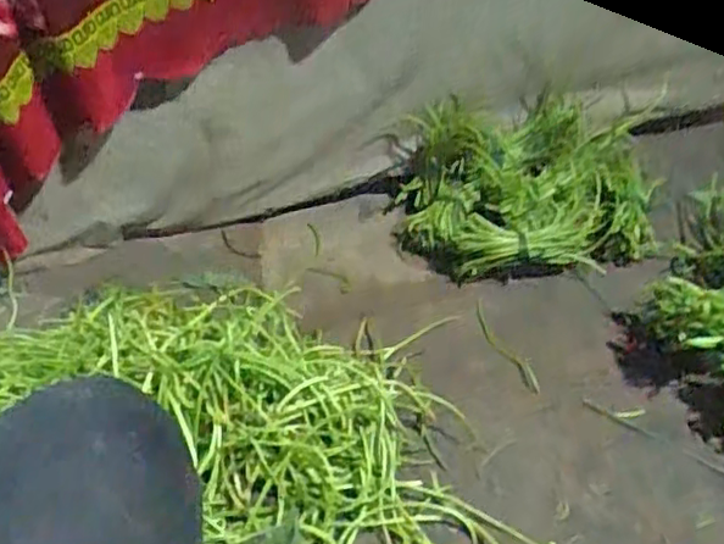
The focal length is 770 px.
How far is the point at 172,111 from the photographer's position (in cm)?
94.0

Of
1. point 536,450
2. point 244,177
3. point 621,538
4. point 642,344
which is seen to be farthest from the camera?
point 244,177

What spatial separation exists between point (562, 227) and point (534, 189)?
8.3 centimetres

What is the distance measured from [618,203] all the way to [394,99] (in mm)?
325

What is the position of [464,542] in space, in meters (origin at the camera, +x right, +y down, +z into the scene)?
(0.097, 0.253, 0.726)

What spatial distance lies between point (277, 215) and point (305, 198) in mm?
52

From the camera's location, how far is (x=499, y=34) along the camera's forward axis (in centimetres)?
105.1

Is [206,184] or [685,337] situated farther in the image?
[206,184]

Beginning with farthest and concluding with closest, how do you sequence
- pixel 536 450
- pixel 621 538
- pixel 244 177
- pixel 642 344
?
1. pixel 244 177
2. pixel 642 344
3. pixel 536 450
4. pixel 621 538

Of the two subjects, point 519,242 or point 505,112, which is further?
point 505,112

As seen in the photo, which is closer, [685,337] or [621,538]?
[621,538]

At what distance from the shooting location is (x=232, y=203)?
1.08 m

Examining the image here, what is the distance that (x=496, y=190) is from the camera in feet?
3.36

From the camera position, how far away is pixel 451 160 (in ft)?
3.52

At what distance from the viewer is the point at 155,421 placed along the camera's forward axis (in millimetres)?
354

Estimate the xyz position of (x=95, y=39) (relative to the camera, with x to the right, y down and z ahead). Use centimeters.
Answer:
(-29.5, -25.7, 85.7)

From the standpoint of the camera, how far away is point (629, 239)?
1014 millimetres

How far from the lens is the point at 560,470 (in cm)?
80.7

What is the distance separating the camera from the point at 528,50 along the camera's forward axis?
1.10 metres

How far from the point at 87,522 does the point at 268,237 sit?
0.76 m

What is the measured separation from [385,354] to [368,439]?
0.534 ft

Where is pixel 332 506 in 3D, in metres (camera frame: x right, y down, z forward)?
(-0.028, 0.222, 0.733)

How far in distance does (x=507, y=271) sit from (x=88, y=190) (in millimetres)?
552
